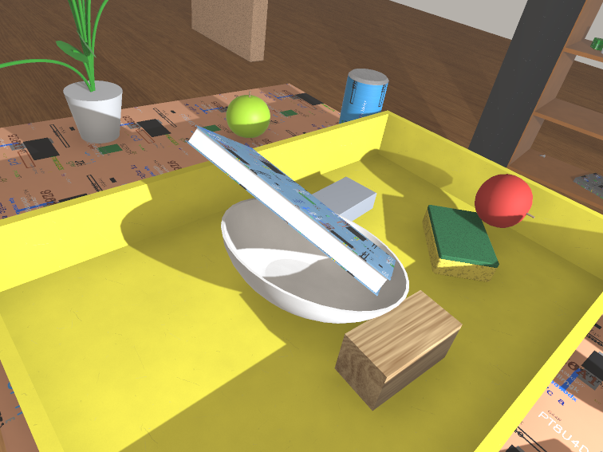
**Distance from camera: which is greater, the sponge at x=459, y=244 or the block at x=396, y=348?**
The farther one is the sponge.

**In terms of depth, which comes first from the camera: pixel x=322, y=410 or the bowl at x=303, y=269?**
Pixel x=322, y=410 is nearer.

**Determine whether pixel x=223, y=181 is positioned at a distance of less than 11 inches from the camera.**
No.

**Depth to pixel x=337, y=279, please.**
Maybe 19 inches.

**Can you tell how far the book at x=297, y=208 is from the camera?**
Maybe 14 inches.

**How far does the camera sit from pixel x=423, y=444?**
Somewhere near 14 inches.

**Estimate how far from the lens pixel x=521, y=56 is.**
Close to 54 inches.

